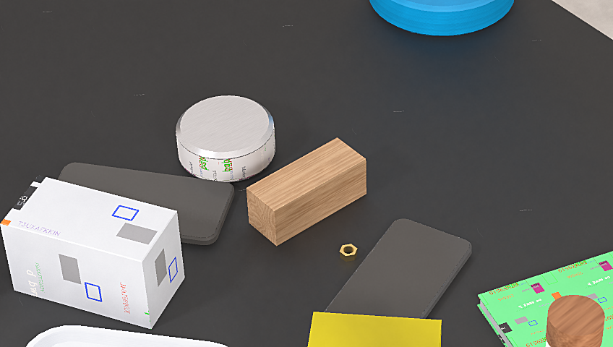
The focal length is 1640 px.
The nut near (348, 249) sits 1.34 m from the camera.
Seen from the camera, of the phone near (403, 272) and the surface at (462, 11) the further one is the surface at (462, 11).
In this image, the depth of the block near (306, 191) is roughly 1.34 m.
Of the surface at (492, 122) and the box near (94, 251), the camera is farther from the surface at (492, 122).
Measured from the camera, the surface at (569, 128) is 1.45 m away.
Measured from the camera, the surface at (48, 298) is 1.31 m away.
